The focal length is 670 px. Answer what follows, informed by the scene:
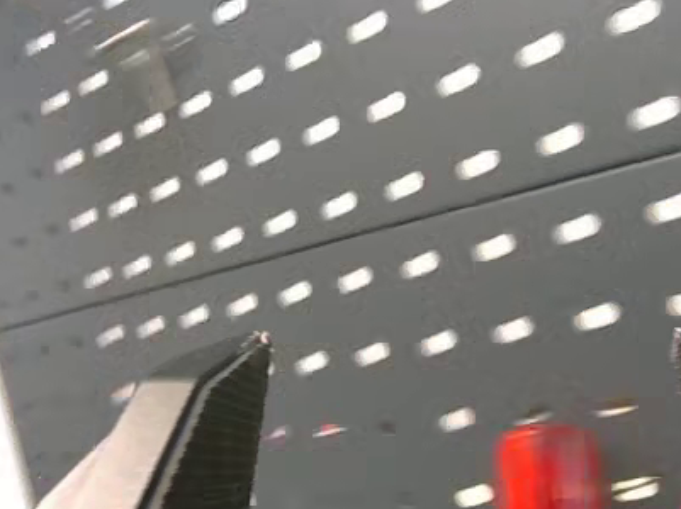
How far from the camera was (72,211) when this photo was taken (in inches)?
11.07

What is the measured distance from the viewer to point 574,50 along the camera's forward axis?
0.588 feet

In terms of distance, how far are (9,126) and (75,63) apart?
0.047m

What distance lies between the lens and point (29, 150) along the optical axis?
29.1 cm

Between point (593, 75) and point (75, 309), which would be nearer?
point (593, 75)

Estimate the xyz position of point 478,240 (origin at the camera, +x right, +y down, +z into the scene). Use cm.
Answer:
(4.0, -0.4, 19.2)

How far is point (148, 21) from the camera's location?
0.828 ft

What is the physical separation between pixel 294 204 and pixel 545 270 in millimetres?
86

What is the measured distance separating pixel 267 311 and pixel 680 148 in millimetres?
138

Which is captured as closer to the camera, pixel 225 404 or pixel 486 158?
pixel 225 404

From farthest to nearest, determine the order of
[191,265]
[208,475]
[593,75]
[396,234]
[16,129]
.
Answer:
[16,129] → [191,265] → [396,234] → [593,75] → [208,475]

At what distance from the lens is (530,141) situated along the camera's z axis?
186 mm

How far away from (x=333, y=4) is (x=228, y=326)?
0.113 meters

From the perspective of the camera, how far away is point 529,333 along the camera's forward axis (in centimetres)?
18.4

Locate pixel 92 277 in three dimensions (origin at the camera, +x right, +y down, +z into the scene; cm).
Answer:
(-9.7, 1.0, 27.8)

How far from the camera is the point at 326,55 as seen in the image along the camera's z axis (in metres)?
0.217

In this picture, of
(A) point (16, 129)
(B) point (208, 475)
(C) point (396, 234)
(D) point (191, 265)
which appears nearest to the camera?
(B) point (208, 475)

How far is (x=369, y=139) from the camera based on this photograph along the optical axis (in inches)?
8.29

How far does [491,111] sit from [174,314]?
5.40 inches

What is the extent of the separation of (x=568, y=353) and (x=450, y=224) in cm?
5.0

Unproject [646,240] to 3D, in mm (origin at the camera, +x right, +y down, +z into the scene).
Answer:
(81, -4, 170)

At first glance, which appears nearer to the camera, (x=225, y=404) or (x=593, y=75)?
(x=225, y=404)

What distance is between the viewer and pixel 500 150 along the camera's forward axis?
0.190 metres
